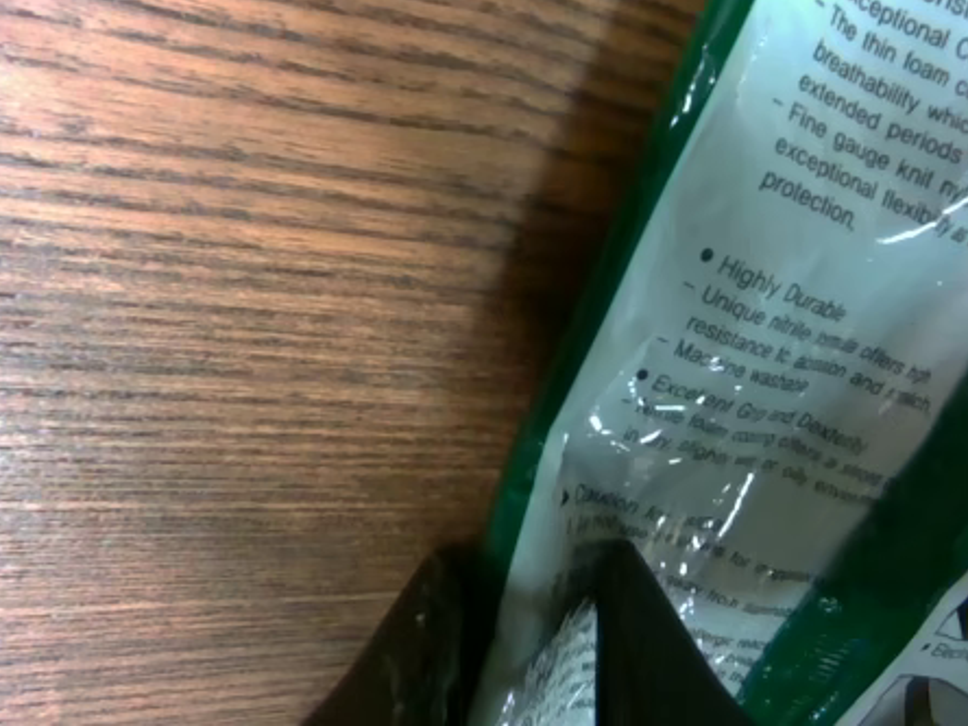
From the wrist camera view, how far is the packet at [925, 86] from the fingertips? 7.8 cm
